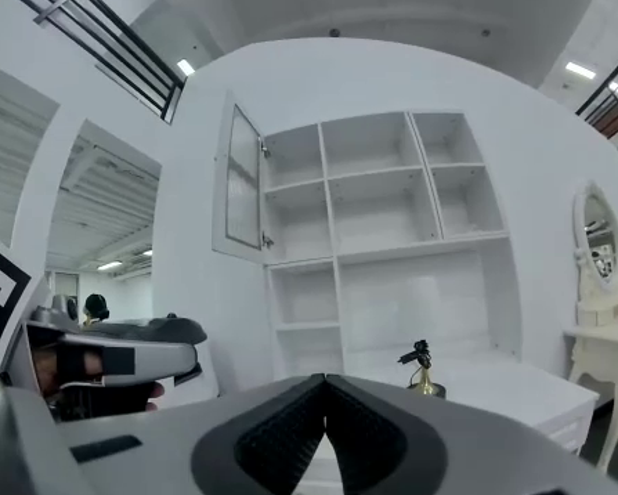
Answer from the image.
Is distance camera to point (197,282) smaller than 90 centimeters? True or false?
False
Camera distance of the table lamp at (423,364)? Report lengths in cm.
About 49.1 centimeters
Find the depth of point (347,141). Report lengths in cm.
About 99.4 centimeters
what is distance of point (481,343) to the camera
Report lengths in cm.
About 69.8 centimeters
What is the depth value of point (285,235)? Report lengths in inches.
About 41.7 inches
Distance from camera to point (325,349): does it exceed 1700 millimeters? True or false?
False
